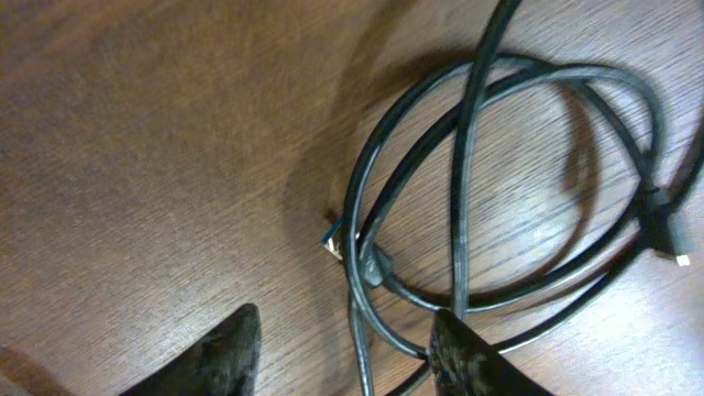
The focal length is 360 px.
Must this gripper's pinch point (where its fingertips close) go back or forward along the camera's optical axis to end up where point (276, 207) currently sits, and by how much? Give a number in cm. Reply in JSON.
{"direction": "forward", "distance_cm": 3.9}

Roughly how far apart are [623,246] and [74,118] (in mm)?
237

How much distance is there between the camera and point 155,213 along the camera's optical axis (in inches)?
4.94

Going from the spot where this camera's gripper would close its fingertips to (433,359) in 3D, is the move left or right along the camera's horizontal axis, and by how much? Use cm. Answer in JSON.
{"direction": "right", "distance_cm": 2.2}

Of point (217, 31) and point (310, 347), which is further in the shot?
point (310, 347)

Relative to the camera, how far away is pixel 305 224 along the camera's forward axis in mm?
139

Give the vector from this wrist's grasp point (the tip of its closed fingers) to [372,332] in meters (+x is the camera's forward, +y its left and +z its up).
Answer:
(0.074, -0.010, -0.030)

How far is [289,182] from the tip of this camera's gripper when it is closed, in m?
0.06

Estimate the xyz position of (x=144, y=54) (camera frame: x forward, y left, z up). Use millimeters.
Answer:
(105, 62, 43)

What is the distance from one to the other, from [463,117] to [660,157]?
0.329ft

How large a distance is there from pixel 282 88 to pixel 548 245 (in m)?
0.14

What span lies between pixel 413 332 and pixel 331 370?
0.145 ft

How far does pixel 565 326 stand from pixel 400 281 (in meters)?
0.11

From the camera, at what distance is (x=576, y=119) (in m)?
0.14

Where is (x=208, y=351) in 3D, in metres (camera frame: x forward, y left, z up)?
(0.067, 0.027, -0.029)

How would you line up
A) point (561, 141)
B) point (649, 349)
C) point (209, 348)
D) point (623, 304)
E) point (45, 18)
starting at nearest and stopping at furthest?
1. point (209, 348)
2. point (45, 18)
3. point (561, 141)
4. point (623, 304)
5. point (649, 349)

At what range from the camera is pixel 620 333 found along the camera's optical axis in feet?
0.70

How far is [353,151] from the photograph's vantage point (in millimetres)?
131

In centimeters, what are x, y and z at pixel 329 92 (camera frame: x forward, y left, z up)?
(12.1, 0.8, 3.6)

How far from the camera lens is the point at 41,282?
0.13 meters

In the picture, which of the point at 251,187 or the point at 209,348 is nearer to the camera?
the point at 209,348

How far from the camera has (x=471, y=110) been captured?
0.10 m

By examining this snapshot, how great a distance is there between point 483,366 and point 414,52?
0.321 feet

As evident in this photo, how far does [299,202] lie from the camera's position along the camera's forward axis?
13.5 cm

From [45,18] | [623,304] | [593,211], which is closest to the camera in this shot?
[45,18]

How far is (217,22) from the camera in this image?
0.346ft

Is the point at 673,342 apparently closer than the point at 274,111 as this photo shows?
No
